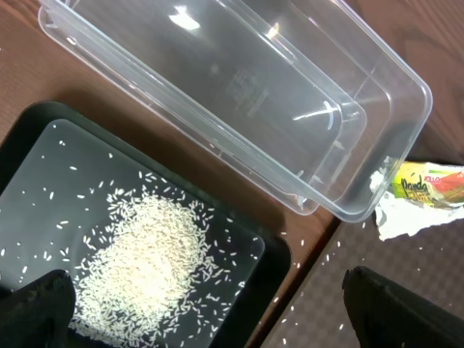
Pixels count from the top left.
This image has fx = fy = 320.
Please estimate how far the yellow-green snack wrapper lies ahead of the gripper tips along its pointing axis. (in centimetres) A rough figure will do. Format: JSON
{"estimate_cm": 25}
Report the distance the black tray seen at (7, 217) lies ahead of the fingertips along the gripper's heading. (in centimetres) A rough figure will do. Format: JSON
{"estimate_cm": 16}
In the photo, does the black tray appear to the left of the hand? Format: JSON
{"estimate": true}
